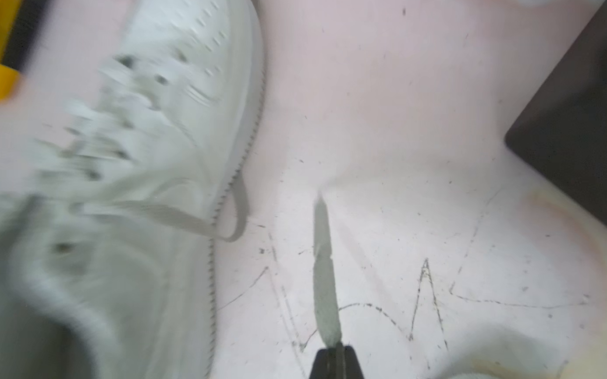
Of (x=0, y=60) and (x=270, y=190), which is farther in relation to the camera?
(x=0, y=60)

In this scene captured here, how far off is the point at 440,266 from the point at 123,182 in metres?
0.18

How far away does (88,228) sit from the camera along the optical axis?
11.8 cm

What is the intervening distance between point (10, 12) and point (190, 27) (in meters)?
0.17

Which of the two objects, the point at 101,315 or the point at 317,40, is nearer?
the point at 101,315

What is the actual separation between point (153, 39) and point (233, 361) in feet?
0.61

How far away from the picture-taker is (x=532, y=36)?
0.19m

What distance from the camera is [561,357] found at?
0.544ft

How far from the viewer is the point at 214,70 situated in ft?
0.54

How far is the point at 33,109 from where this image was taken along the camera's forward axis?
0.24 metres

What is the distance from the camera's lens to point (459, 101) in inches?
7.46

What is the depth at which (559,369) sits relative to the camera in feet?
0.54

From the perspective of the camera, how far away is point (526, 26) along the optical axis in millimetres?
187

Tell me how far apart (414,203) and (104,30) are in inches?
9.92

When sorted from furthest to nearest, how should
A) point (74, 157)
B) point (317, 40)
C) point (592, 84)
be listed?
point (317, 40) > point (74, 157) > point (592, 84)

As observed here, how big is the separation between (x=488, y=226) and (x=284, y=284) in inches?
5.42

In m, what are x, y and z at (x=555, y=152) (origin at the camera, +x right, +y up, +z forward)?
(0.139, 0.019, 0.148)

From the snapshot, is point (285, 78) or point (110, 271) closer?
point (110, 271)

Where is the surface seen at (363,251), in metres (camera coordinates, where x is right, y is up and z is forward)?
(0.041, -0.038, 0.190)

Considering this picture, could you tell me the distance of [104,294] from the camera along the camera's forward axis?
0.386 feet

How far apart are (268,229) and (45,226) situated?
4.43 inches

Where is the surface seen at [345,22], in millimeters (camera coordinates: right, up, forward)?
(31, 109, 206)

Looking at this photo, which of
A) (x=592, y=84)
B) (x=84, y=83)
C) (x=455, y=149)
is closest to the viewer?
(x=592, y=84)
